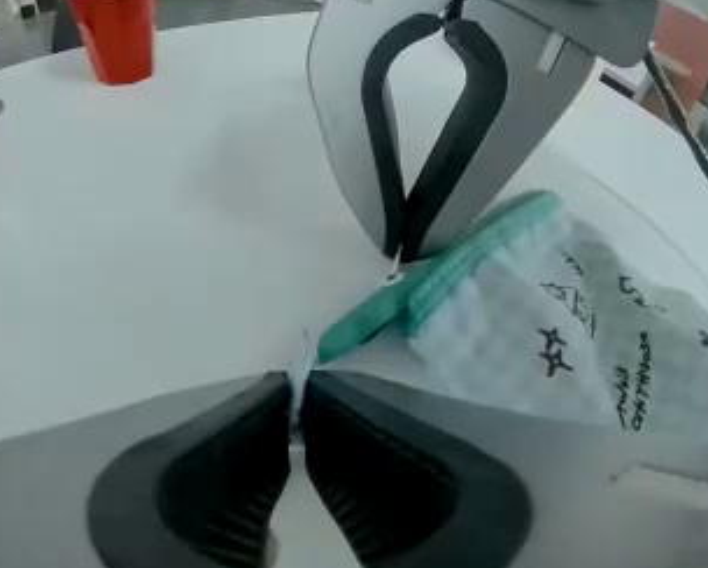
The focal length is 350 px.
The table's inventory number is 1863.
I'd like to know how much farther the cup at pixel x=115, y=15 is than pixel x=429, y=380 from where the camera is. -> ~28mm.
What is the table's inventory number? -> 1863
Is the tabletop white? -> Yes, it is white
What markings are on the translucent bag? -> Black drawings and handwriting
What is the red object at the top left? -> A cup
